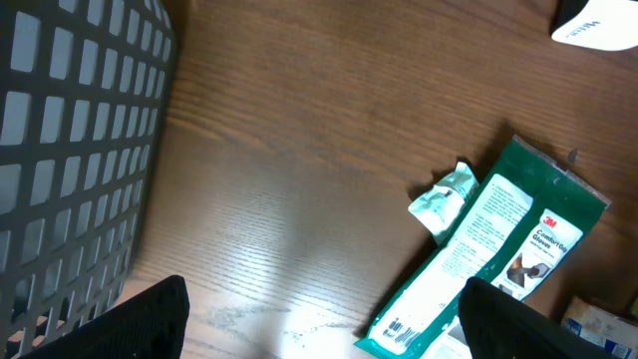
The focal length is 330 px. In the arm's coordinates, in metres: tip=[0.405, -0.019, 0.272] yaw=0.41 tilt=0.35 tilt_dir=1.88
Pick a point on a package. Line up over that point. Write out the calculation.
Package: pixel (532, 209)
Where the gripper would land: (310, 181)
Error right in the image ≈ 0.235 m
Error up in the image ≈ -0.022 m
Image right, in the arm's axes = (cos(yaw), sin(yaw)) = (cos(0.41), sin(0.41)) = (0.917, 0.399)
Image up, in the arm's axes = (-sin(yaw), cos(yaw)) = (-0.399, 0.917)
Move = error right × image right + error up × image up = 0.235 × (0.917, 0.399) + (-0.022) × (-0.399, 0.917) = (0.224, 0.074) m
Goal = tip + move = (0.405, -0.019) + (0.224, 0.074) = (0.629, 0.055) m
Distance to move = √(0.224² + 0.074²) = 0.236 m
Lined up before the move (within 0.02 m)? 0.236 ≥ 0.02, so no
